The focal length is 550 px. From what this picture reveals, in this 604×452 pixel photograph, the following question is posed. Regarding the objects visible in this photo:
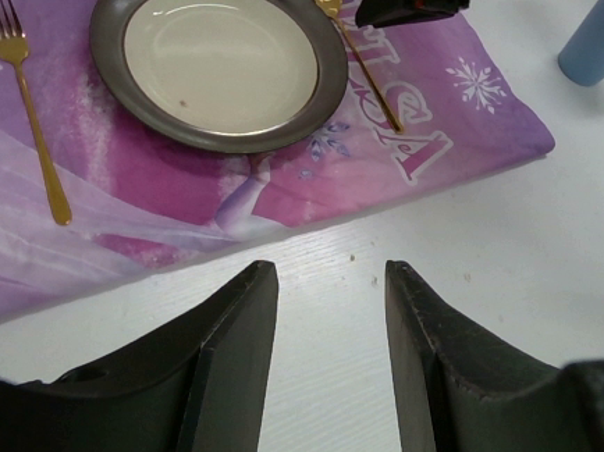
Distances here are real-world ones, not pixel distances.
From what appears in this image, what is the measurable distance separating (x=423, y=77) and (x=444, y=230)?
174 millimetres

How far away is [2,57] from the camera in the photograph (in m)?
0.447

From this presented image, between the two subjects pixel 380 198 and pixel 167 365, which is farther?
pixel 380 198

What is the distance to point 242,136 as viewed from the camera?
455 millimetres

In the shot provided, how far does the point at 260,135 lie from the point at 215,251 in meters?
0.107

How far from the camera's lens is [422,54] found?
57.5 cm

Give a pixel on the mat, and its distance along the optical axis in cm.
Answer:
[304,192], 45.7 cm

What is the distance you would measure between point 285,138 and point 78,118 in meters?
0.163

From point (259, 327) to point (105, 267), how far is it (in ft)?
0.963

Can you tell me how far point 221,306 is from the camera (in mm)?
108

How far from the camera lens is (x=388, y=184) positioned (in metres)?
0.480

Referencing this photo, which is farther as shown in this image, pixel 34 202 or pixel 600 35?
pixel 600 35

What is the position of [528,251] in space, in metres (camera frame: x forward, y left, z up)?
(0.507, -0.217, -0.024)

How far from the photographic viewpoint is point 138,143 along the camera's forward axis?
1.457 ft

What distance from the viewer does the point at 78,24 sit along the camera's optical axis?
0.477 metres

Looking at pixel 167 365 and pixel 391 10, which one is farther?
pixel 391 10

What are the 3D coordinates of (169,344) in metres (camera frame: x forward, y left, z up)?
(0.090, 0.021, -0.019)

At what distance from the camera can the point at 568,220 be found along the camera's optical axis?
21.12 inches
